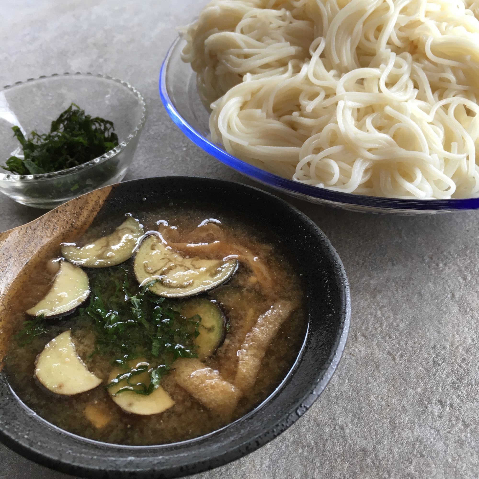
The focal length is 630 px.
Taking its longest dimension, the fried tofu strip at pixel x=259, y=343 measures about 0.04 m.
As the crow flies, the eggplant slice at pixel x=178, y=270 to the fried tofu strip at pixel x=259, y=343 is 0.05 m.
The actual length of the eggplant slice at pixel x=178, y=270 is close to 0.04 m.
